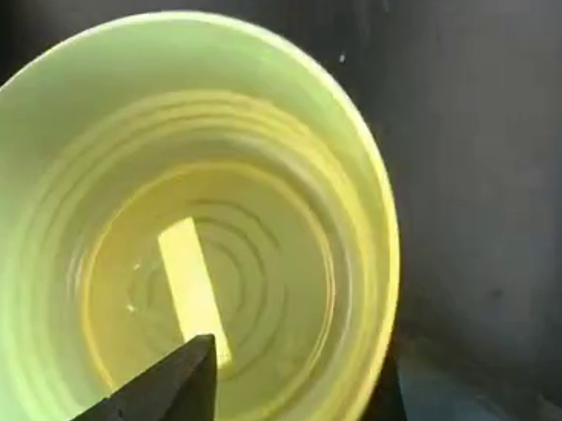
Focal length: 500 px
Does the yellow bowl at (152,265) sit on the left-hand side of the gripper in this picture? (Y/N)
Y.
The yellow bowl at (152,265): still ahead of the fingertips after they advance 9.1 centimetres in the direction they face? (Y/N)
N.
